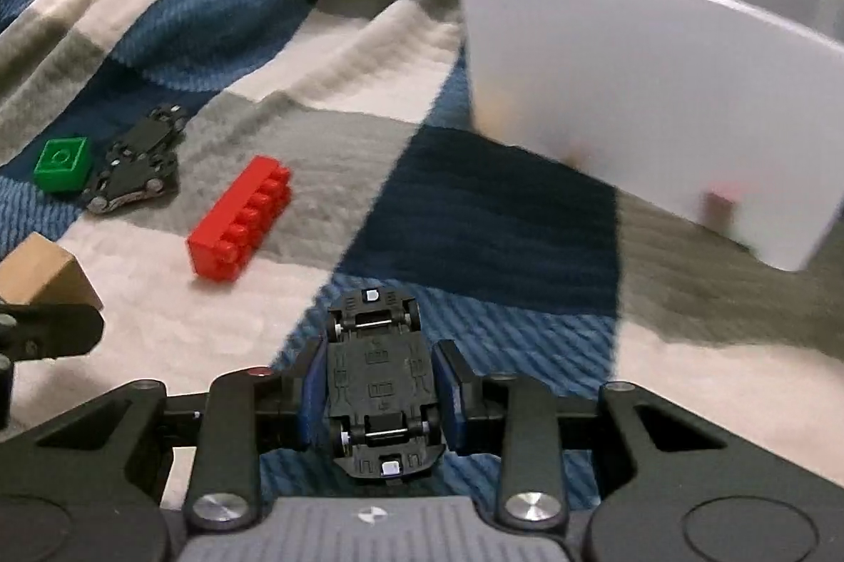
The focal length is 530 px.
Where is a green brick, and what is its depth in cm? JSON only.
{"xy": [63, 163], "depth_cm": 30.5}
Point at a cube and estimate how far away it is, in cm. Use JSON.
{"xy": [34, 279], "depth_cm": 15.1}
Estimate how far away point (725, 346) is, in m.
0.205
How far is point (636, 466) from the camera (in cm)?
6.1
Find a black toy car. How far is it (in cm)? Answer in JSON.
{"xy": [380, 383], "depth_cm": 13.1}
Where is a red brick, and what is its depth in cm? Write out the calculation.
Position in the image: (241, 226)
Opposite edges: (215, 202), (263, 238)
Apparent span = sqrt((263 - 215)^2 + (238 - 202)^2) = 60 px
Real span: about 3.0 cm
Distance from the camera = focal length * real span / apparent span = 530 * 3.0 / 60 = 26.5 cm
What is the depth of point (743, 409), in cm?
17.3
